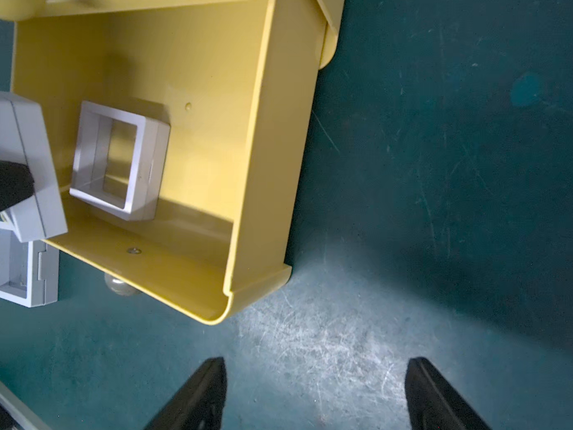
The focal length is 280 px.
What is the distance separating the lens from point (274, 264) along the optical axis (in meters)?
0.163

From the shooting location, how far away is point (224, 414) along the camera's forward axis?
198 mm

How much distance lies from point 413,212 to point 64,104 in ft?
0.824

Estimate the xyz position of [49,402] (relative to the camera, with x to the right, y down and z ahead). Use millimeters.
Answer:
(-230, 171, 287)

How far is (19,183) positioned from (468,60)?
0.236 m

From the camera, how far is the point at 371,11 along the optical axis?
16.0cm

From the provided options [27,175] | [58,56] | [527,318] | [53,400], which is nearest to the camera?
[527,318]

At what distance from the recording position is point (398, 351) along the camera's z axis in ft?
0.490

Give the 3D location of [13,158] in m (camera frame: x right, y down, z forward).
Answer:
(-0.135, -0.026, 0.149)

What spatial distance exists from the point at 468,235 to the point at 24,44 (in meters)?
0.289

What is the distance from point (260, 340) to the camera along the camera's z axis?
0.187m

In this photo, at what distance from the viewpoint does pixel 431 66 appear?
0.146 meters

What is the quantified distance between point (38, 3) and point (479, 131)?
0.199 meters

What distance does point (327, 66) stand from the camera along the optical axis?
0.171 m

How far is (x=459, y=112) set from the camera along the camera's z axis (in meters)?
0.140

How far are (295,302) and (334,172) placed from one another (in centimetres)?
8.0

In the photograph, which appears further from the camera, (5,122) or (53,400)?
(53,400)

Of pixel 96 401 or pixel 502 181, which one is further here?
pixel 96 401

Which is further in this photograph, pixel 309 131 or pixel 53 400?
pixel 53 400

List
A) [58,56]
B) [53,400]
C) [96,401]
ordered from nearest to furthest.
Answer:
[58,56], [96,401], [53,400]

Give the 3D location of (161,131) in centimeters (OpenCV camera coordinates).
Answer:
(-8.7, -5.5, 20.5)

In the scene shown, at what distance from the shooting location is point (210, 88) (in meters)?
0.196
